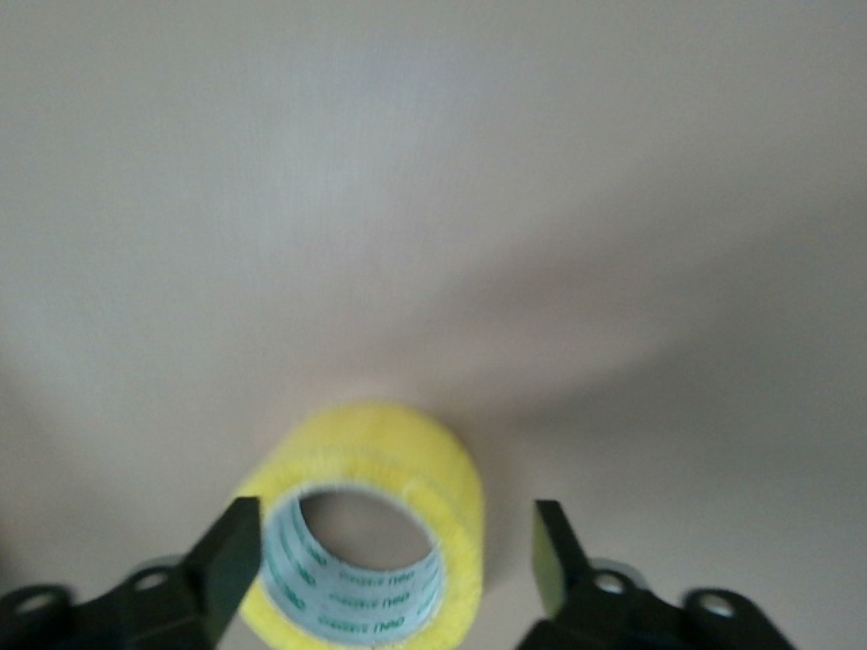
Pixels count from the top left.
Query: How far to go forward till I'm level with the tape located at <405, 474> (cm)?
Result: 3.2
